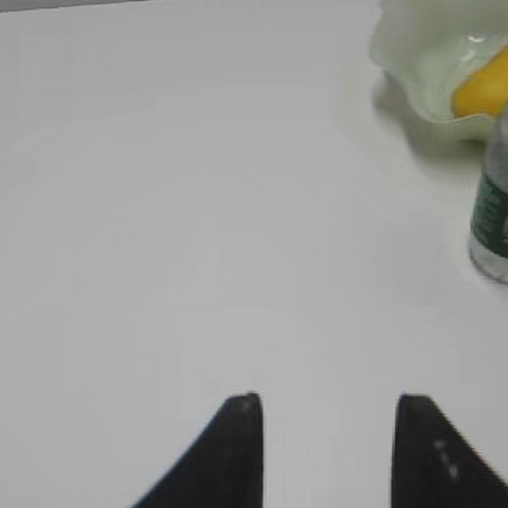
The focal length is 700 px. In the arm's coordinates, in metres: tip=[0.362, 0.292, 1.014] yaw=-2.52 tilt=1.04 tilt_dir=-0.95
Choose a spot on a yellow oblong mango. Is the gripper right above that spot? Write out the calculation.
Yellow oblong mango: pixel (495, 72)
Where the gripper would land: below the image
Offset right in the image ≈ 0.127 m
Offset up in the image ≈ 0.368 m
Image right, in the arm's axes = (cos(yaw), sin(yaw)) = (cos(-2.52), sin(-2.52)) = (-0.813, -0.582)
Image up, in the arm's axes = (-sin(yaw), cos(yaw)) = (0.582, -0.813)
Move = offset right × image right + offset up × image up = 0.127 × (-0.813, -0.582) + 0.368 × (0.582, -0.813) = (0.111, -0.373) m
Target = tip + move = (0.362, 0.292) + (0.111, -0.373) = (0.473, -0.081) m
Length of the move = √(0.111² + (-0.373)²) = 0.389 m
Lined up (within 0.02 m)? 0.389 ≥ 0.02, so no
